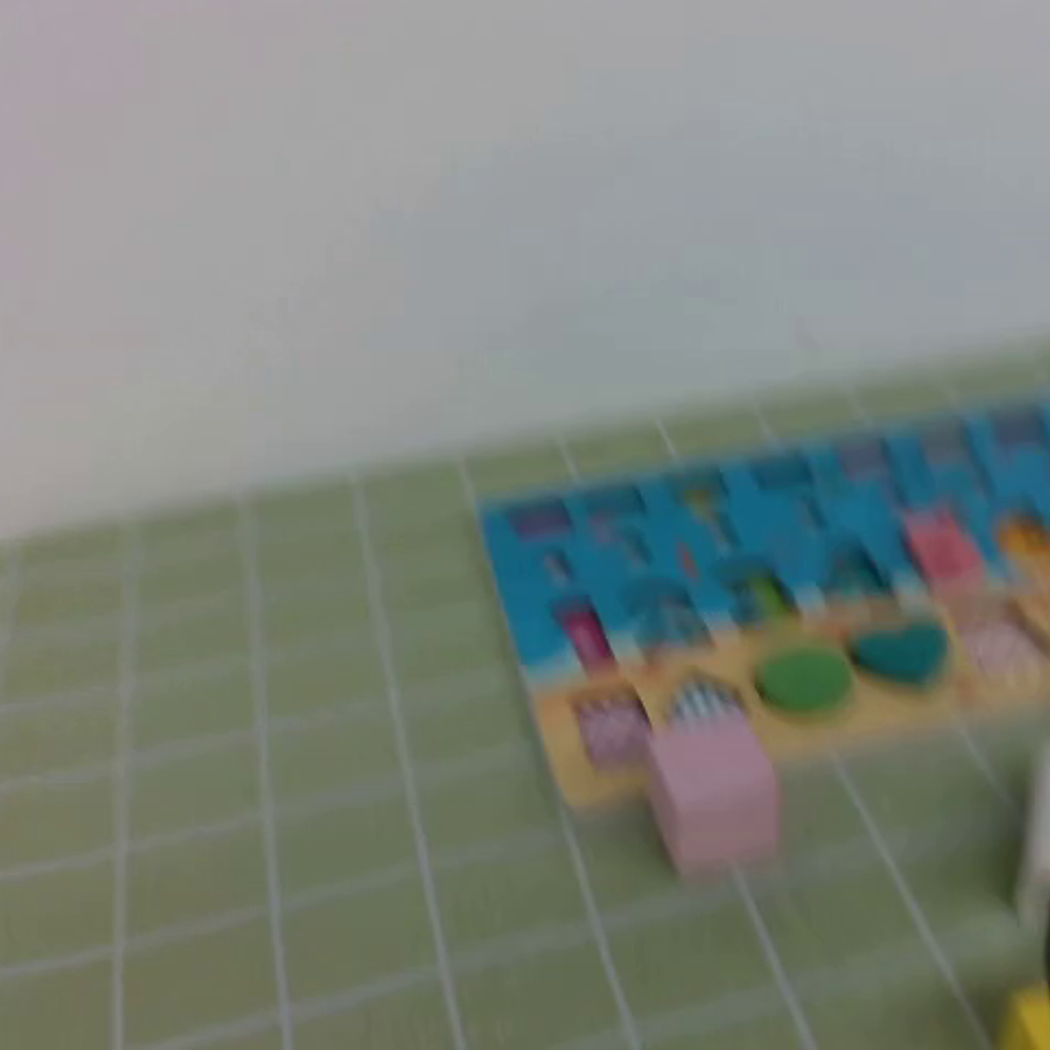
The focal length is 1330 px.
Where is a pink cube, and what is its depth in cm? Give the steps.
Position in the image: (716, 788)
Opposite edges: (652, 806), (776, 782)
Size in pixels = √((776 - 652)² + (806 - 782)²) = 126 px
Actual size ≈ 4.2 cm
Distance from the camera = focal length × actual size / size in pixels = 1330 × 4.2 / 126 = 44.3 cm
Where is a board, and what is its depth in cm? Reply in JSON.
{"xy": [1011, 547], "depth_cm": 58.2}
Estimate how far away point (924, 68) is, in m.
0.65
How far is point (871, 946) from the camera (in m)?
0.42
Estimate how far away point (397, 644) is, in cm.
54.6
